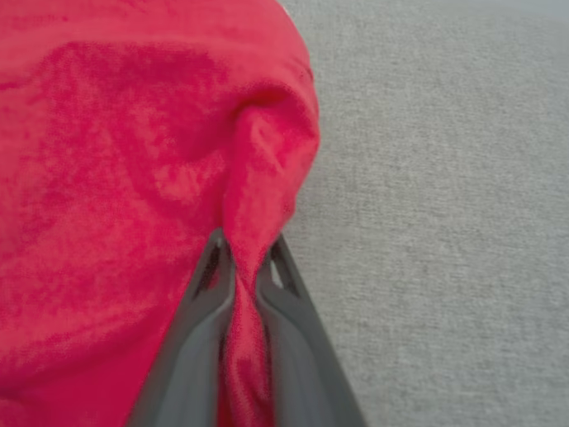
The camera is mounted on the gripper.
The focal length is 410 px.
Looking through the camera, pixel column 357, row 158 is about 6.5 inches away.
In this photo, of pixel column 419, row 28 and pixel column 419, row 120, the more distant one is pixel column 419, row 28.
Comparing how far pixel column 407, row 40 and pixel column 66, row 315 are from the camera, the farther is pixel column 407, row 40.
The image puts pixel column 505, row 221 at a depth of 6.3 inches.
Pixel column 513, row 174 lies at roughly 6.9 inches from the camera.
